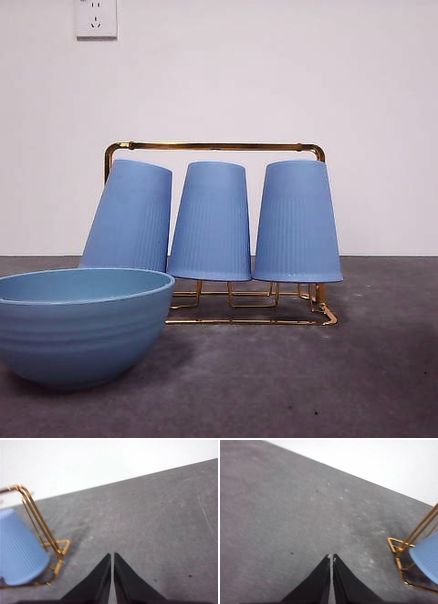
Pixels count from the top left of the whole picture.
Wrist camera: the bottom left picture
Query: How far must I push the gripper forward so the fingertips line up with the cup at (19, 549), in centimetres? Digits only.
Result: 10.9
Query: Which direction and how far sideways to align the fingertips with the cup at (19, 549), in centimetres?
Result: left: 14.8
